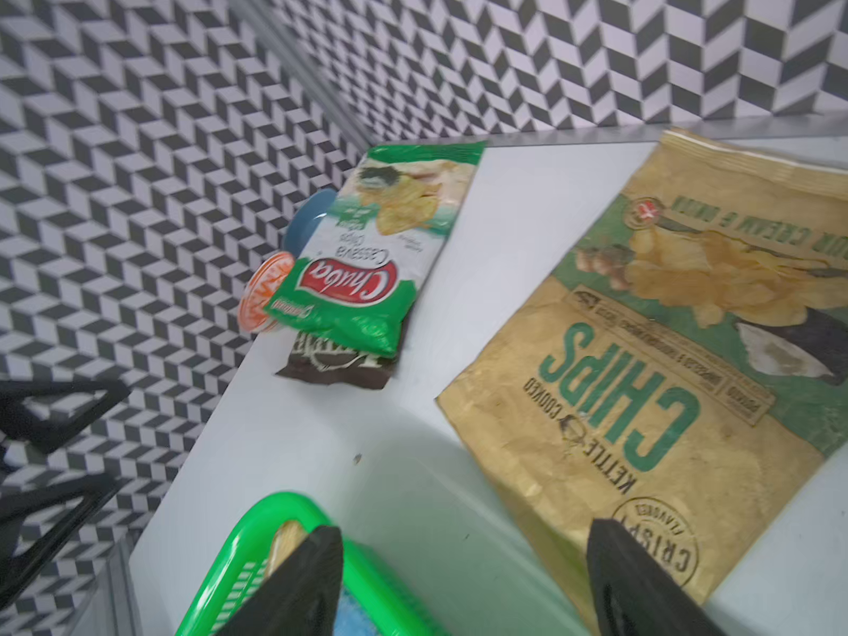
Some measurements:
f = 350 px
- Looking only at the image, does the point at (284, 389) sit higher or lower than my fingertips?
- higher
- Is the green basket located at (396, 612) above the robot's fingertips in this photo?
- no
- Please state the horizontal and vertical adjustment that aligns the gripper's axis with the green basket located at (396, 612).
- left 2.4cm and down 11.6cm
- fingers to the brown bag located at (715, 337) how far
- 22.3cm
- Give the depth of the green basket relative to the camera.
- 18.3cm
